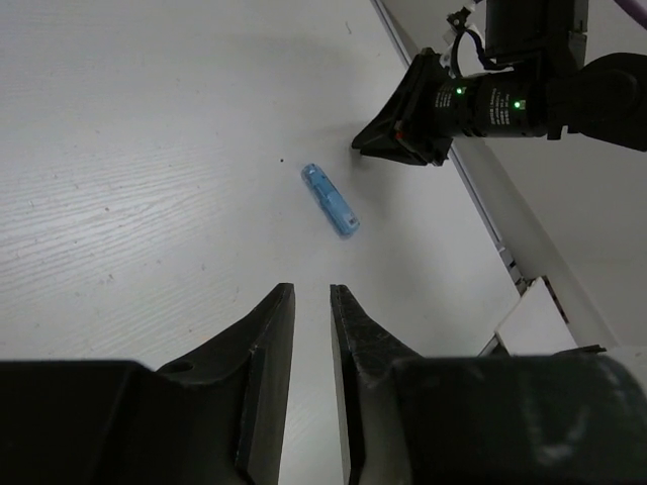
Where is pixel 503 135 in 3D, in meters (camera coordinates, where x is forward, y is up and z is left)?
(0.349, 0.100, -0.157)

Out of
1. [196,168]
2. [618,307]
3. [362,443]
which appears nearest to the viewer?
[362,443]

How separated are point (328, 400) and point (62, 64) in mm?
347

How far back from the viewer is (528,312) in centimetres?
59.5

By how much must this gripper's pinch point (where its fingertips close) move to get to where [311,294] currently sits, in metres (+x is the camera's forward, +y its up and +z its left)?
(0.224, -0.027, 0.008)

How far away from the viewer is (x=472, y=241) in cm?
57.1

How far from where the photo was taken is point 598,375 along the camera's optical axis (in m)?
0.033

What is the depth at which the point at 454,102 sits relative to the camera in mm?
363

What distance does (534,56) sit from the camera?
0.308 metres

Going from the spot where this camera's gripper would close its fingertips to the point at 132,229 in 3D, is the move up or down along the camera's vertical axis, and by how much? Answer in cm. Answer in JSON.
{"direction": "up", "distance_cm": 3.0}

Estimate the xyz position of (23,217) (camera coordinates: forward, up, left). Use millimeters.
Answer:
(255, 20, 198)

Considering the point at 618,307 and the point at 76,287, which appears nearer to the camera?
the point at 76,287

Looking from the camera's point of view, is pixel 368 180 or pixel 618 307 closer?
pixel 368 180

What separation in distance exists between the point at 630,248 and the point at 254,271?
556 millimetres

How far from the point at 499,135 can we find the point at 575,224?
35.2 cm

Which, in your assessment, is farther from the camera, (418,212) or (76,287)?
(418,212)

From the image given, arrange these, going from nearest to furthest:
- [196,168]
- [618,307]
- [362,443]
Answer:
[362,443] < [196,168] < [618,307]

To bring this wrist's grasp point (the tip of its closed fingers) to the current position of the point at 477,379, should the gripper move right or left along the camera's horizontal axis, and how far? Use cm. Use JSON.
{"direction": "right", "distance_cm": 1.9}

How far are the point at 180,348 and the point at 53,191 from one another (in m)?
0.140

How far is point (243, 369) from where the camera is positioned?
0.234 ft

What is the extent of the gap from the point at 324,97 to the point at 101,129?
257 millimetres

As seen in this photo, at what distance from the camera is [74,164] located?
28.3 centimetres

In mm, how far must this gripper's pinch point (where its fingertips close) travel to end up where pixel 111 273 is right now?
193

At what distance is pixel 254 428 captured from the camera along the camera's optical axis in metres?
0.076

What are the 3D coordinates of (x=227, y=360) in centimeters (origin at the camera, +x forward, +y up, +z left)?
(7.7, -2.2, 1.9)

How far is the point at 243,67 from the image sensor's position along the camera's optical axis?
409mm

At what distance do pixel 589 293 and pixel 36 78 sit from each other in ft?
2.437
